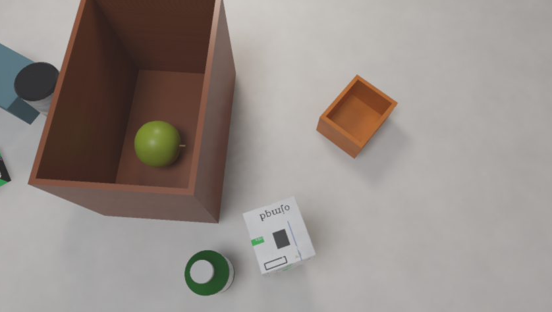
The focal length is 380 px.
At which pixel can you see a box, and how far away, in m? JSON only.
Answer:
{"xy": [278, 236], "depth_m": 0.455}

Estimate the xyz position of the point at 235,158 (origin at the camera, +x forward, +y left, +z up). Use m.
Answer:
(0.697, 0.075, -0.005)

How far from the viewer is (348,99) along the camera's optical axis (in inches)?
28.94

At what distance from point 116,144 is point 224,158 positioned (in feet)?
0.634

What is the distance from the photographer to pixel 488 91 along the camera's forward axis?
29.37 inches

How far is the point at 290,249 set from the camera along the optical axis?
0.450 m

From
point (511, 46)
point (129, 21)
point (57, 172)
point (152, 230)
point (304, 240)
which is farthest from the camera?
point (511, 46)

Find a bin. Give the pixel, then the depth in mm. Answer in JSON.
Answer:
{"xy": [355, 116], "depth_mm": 723}

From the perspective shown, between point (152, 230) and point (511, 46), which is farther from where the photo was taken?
point (511, 46)

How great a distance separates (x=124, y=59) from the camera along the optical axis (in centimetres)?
68.4

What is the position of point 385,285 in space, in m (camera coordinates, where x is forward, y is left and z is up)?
(0.628, -0.182, -0.215)

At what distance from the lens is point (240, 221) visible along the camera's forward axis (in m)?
0.660

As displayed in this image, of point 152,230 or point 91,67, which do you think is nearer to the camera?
point 91,67

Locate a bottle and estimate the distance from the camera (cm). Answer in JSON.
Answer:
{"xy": [209, 273], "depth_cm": 50.4}

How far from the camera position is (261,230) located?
0.457 metres

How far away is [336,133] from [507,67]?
0.400m

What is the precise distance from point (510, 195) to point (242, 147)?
0.490m

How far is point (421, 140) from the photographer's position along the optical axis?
0.712m

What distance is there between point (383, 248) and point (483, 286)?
17.2 cm

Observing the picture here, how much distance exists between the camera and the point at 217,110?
57.0 centimetres
